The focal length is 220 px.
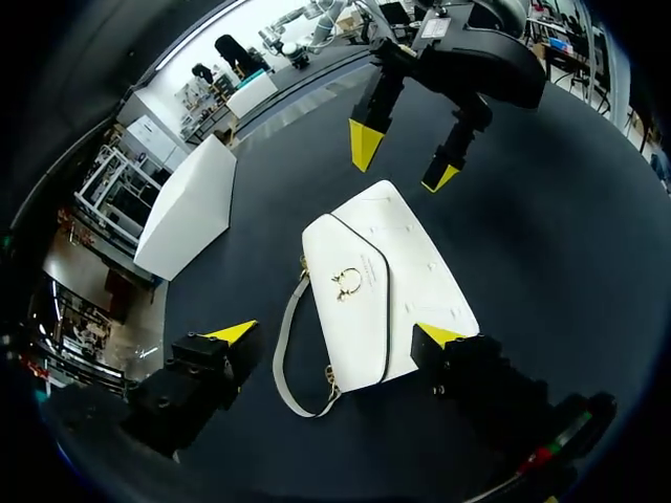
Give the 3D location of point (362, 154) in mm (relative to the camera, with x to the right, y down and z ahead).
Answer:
(22, -77, 166)

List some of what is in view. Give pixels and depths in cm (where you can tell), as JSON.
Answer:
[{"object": "pale grey shoulder strap", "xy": [279, 357], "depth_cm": 26.8}, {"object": "small gold ring clasp", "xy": [348, 280]}]

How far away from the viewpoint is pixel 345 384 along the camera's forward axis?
17.0 cm

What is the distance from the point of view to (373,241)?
0.226m

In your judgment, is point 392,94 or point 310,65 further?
point 310,65

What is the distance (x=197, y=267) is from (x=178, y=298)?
0.352 feet

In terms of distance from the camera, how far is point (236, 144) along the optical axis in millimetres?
878

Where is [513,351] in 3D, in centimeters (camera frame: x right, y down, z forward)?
(18.2, 10.4, 15.3)

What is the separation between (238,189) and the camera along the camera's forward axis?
0.573 metres

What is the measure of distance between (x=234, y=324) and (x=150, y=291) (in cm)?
358.8

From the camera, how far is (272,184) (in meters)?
0.489

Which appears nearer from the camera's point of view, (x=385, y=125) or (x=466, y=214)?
(x=385, y=125)

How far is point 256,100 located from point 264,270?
1.345 metres

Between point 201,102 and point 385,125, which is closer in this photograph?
point 385,125

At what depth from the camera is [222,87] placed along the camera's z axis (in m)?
3.254

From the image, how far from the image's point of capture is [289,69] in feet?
5.023

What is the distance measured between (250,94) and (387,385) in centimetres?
160.1

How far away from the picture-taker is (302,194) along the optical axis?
16.37 inches
